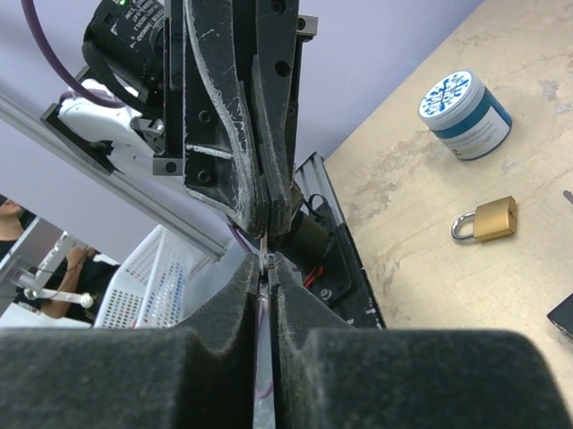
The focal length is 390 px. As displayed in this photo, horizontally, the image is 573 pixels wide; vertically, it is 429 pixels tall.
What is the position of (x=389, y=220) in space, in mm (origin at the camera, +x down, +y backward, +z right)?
(7, -475, 123)

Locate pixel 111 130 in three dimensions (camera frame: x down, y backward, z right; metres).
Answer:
(-0.093, -0.424, -0.195)

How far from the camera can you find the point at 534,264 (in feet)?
0.992

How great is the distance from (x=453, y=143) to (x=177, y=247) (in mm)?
628

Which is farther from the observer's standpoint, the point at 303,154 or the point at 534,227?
the point at 303,154

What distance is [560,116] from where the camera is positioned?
1.201ft

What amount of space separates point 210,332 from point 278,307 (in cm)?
2.2

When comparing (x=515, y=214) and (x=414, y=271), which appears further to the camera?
(x=414, y=271)

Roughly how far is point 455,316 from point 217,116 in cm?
25.8

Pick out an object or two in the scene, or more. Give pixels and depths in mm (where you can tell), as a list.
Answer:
- brass padlock (490, 218): 343 mm
- thin metal key (264, 254)

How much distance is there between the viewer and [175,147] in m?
0.211

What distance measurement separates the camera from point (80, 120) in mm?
442

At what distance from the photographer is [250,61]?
0.178 meters

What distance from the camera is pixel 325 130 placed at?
2.447ft

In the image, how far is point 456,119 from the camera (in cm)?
38.8

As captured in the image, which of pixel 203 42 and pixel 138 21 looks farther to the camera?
pixel 138 21

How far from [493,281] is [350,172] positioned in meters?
0.331

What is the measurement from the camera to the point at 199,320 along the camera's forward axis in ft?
0.267
